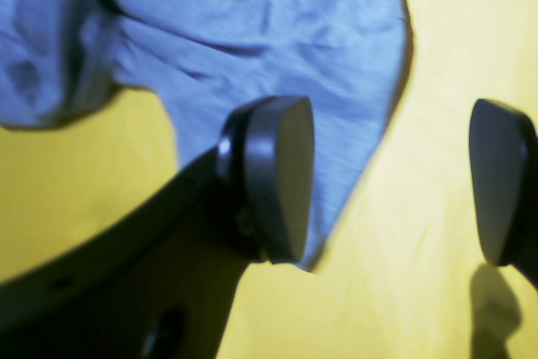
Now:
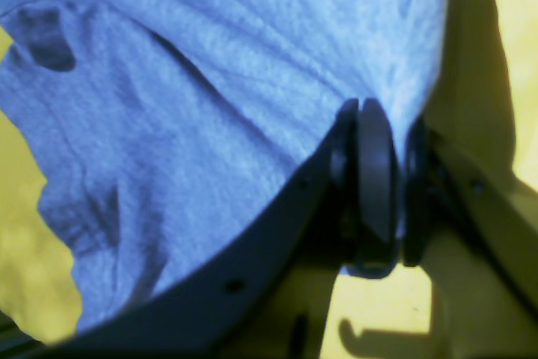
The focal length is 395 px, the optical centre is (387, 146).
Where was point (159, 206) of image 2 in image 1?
hidden
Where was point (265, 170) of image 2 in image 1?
hidden
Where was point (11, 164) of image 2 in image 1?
[68, 217]
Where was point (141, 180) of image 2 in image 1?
hidden
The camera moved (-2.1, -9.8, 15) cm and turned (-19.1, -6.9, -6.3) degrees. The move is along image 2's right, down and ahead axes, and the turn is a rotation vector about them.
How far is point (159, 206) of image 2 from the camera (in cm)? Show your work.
In image 1: hidden, so can't triangulate
Estimated depth ≈ 17.8 cm
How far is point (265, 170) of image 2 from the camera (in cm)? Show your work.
In image 1: hidden, so can't triangulate
Estimated depth ≈ 15.7 cm
